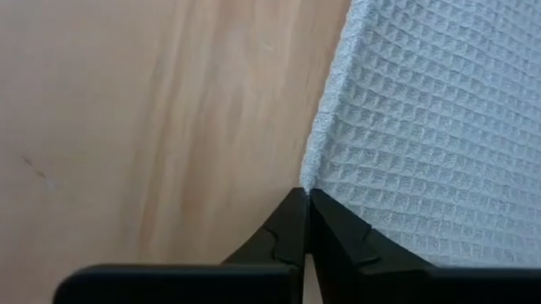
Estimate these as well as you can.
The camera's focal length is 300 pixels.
1. which of the surface at (472, 61) and the surface at (172, 239) does the camera see from farther away
[A] the surface at (172, 239)
[B] the surface at (472, 61)
B
2. Pick the nearer of the surface at (248, 14) and the surface at (415, 174).
[A] the surface at (248, 14)
[B] the surface at (415, 174)
A
3. Report the depth value at the surface at (531, 6).
[A] 8.6 centimetres
[B] 13.4 centimetres
[C] 21.1 centimetres
[D] 5.5 centimetres
B
4. I'd like the distance from the camera to the surface at (531, 33).
[A] 13.6 centimetres
[B] 8.2 centimetres
A
